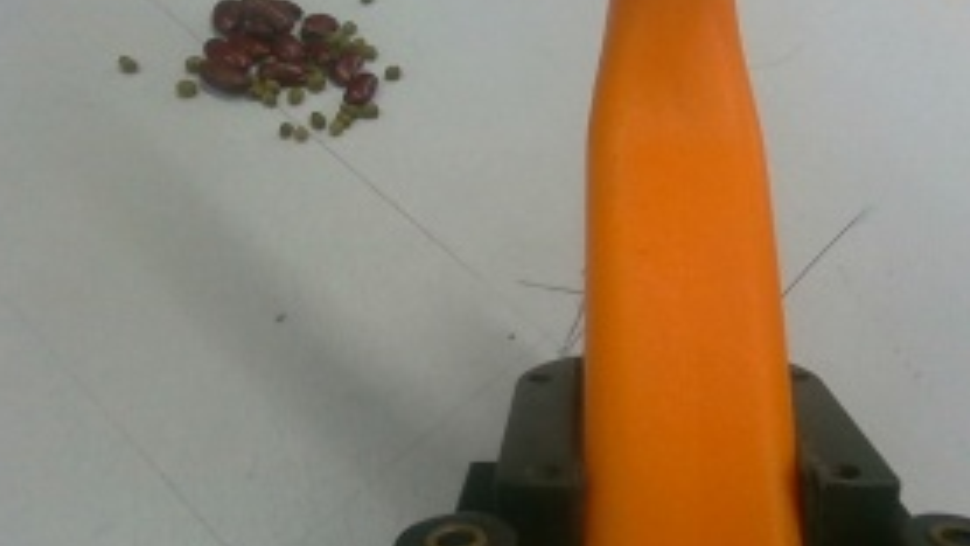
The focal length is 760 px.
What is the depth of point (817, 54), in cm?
29.4
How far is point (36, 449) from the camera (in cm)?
16.8
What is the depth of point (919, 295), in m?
0.236
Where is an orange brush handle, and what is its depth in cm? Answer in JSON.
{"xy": [681, 309], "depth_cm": 8.8}
